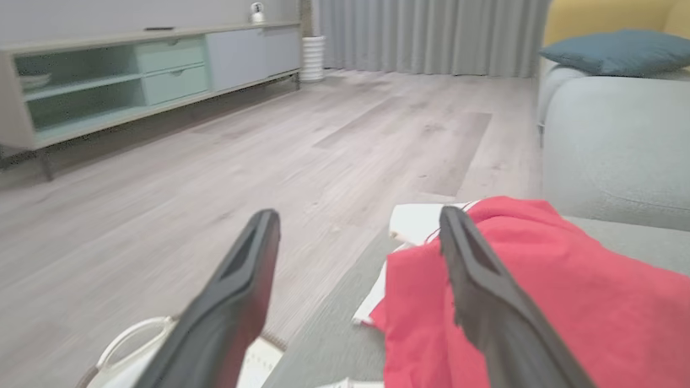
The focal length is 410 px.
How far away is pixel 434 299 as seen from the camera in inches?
11.59

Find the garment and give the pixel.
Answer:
[567, 336]

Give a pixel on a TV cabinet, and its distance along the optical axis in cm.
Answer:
(121, 73), 189.8 cm

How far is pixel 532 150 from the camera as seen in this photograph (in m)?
1.769

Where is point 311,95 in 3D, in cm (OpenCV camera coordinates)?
(-23.7, -70.8, 295.2)

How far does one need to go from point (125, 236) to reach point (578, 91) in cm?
145.4

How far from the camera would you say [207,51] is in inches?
86.43

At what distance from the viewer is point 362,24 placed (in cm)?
381.3

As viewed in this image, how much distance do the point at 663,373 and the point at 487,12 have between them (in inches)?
144.80

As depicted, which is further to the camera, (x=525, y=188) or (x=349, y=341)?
(x=525, y=188)

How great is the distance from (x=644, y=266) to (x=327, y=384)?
0.785 ft

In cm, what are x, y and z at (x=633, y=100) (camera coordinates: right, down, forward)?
(74.7, -24.2, 102.7)

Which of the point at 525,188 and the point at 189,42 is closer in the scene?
the point at 525,188

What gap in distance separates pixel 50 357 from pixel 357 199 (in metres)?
0.901

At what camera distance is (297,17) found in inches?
138.54

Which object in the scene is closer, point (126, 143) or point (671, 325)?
point (671, 325)

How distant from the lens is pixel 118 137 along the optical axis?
211.5 centimetres

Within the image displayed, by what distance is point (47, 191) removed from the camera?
1527 millimetres

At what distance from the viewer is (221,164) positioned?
1.723m
